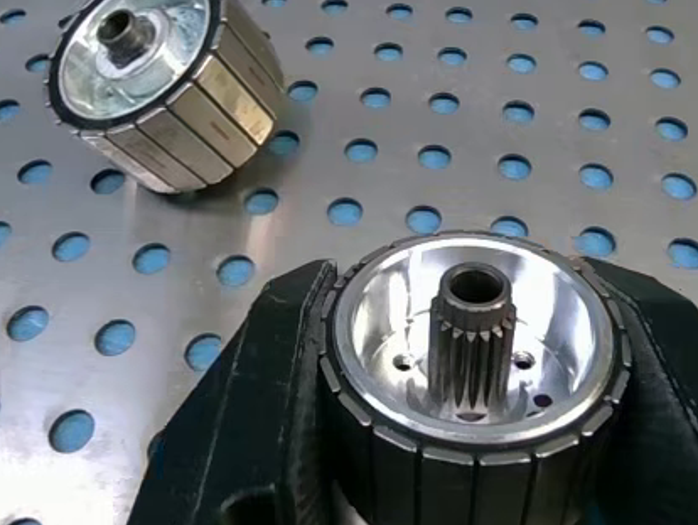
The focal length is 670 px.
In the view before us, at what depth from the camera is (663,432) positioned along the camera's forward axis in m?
0.068

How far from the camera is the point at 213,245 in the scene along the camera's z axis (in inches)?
4.86

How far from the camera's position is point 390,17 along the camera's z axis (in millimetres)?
158

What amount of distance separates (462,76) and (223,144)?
5.8cm

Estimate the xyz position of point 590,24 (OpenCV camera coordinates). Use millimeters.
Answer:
(59, -58, 156)

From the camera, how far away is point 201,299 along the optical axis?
0.117m

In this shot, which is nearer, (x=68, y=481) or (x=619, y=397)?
(x=619, y=397)

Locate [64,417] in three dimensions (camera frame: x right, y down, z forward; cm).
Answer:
(-4.4, 2.4, 10.7)

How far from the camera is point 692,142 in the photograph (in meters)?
0.131

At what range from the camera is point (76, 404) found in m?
0.108

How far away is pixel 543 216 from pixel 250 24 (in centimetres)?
6.4

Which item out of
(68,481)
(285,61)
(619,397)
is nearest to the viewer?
(619,397)

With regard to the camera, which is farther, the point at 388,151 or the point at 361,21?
the point at 361,21

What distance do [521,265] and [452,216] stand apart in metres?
0.039

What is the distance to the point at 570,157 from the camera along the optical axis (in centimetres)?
13.0

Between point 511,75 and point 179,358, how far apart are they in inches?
3.62

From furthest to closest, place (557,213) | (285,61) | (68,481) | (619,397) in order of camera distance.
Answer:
(285,61) > (557,213) > (68,481) > (619,397)

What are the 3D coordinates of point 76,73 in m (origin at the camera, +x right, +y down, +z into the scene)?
(-0.049, -0.034, 0.118)

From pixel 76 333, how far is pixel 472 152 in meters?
0.080

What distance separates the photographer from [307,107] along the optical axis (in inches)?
5.54

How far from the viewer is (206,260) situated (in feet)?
0.399

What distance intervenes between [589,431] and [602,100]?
3.60 inches

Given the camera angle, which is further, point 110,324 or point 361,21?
point 361,21
